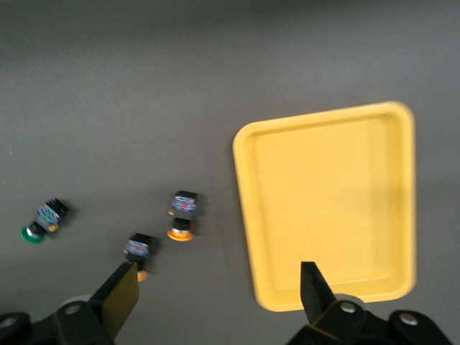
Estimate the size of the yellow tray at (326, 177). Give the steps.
True span ≈ 26.8 cm
Opposite edges: (245, 221), (413, 197)
Span in pixels = √((413 − 245)² + (221 − 197)²) = 170 px
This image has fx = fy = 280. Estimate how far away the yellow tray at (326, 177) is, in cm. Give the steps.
Distance = focal length × true span ÷ span in pixels = 280 × 26.8 ÷ 170 = 44.1 cm
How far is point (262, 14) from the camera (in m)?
0.41
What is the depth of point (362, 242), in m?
0.48
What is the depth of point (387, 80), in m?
0.42
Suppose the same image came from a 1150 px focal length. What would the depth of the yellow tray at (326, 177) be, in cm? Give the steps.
Distance = focal length × true span ÷ span in pixels = 1150 × 26.8 ÷ 170 = 181.3 cm
